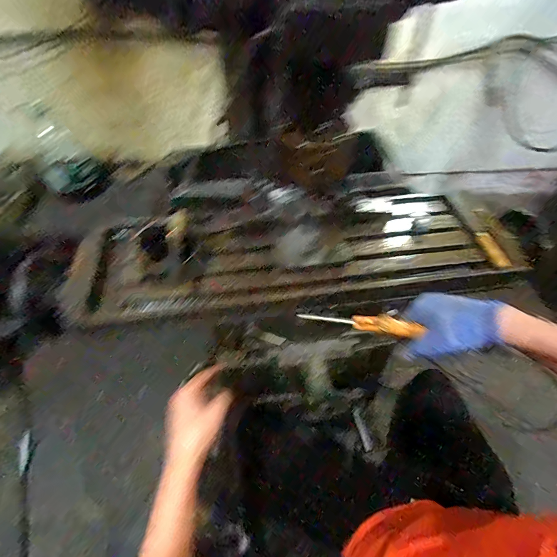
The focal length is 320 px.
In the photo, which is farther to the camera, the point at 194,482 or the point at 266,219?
the point at 266,219

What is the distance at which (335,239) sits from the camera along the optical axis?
612mm

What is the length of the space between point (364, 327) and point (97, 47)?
4.810ft

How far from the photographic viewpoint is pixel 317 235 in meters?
0.60

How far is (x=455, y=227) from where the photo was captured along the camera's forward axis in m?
0.65

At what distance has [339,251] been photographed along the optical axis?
23.80 inches

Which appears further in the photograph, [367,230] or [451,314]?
[367,230]

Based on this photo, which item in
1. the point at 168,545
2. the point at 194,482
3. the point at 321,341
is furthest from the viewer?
the point at 321,341

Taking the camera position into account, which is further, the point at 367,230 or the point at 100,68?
the point at 100,68

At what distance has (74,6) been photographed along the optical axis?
116.3 centimetres

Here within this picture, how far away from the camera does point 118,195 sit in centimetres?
142.2

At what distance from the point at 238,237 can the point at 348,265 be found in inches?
8.24

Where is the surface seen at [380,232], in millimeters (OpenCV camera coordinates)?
(200, -90, 635)

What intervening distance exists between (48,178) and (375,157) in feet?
4.57

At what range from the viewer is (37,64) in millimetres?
1211

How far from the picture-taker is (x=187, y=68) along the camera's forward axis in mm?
1251

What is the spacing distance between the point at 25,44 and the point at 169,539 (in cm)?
163.5

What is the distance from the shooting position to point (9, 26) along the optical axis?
46.75 inches

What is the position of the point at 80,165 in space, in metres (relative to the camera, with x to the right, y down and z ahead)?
(-0.849, -0.486, 1.387)

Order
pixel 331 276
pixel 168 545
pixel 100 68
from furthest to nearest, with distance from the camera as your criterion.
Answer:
pixel 100 68, pixel 331 276, pixel 168 545

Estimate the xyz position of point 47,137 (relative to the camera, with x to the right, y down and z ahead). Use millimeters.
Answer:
(-923, -564, 1291)

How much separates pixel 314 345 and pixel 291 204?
0.28 metres

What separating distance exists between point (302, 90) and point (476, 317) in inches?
20.01
